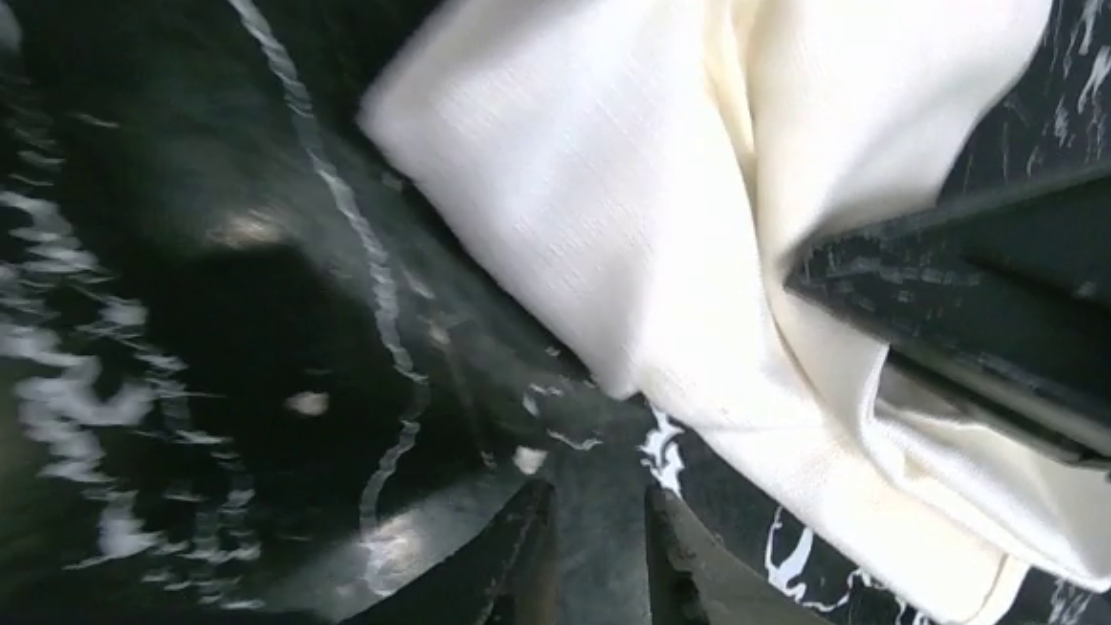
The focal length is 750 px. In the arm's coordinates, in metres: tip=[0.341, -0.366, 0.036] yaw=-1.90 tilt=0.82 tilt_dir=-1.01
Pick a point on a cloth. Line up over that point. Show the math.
Cloth: pixel (631, 119)
Where the gripper would land: (544, 465)
Gap right in the image ≈ 0.007 m
Gap up in the image ≈ 0.072 m
Image right, in the arm's axes = (cos(yaw), sin(yaw)) = (cos(-1.90), sin(-1.90)) = (-0.323, -0.946)
Image up, in the arm's axes = (-sin(yaw), cos(yaw)) = (0.946, -0.323)
Move = gap right × image right + gap up × image up = 0.007 × (-0.323, -0.946) + 0.072 × (0.946, -0.323) = (0.066, -0.030) m
New position = tip + move = (0.341, -0.366) + (0.066, -0.030) = (0.407, -0.396) m
Distance to move = √(0.066² + (-0.030)²) = 0.072 m
Lined up already (within 0.02 m)? 0.072 ≥ 0.02, so no
